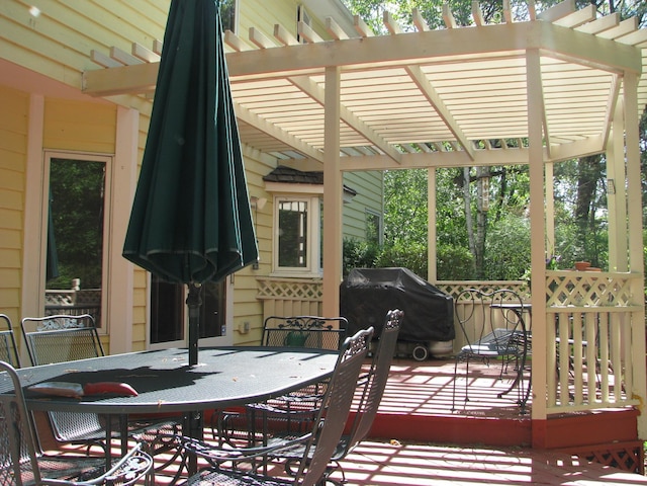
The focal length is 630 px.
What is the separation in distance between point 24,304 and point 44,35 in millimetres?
2274

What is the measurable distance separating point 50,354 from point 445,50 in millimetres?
3690

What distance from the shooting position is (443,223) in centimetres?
2277

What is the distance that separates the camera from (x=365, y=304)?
881cm

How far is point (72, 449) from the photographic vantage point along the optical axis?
4.51m

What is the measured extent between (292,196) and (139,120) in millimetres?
3437

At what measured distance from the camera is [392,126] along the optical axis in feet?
27.0

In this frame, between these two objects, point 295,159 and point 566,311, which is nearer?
point 566,311

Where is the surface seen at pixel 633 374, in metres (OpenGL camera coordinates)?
(2.60, -1.10, -5.24)

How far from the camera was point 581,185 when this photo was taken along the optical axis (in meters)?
17.9

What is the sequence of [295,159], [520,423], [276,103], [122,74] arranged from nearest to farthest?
1. [520,423]
2. [122,74]
3. [276,103]
4. [295,159]

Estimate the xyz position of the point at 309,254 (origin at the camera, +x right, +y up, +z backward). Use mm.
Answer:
(-210, -179, -9633)

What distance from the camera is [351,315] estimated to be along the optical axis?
8844 millimetres

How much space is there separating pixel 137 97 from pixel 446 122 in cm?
354

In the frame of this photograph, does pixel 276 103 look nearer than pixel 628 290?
No

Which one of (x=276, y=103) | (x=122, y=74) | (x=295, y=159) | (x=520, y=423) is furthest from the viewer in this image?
(x=295, y=159)

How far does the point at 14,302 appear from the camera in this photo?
530 centimetres

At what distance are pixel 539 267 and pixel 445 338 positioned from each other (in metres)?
4.00

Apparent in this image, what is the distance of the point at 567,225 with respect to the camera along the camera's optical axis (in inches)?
702

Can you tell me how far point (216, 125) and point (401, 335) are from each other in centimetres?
604

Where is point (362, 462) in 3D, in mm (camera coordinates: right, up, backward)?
(268, -1509, -4312)

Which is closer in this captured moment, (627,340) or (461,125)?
(627,340)

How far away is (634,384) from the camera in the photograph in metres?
5.22
